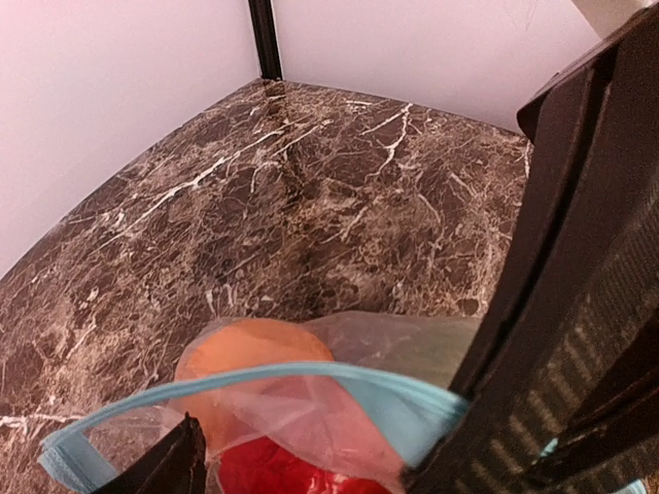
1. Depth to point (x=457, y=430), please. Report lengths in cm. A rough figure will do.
4
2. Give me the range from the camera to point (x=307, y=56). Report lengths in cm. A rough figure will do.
60
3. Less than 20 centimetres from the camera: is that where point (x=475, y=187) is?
no
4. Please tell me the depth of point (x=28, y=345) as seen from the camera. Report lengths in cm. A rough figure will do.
25
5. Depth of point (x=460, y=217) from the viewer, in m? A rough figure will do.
0.31
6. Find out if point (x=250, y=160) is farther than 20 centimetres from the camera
yes
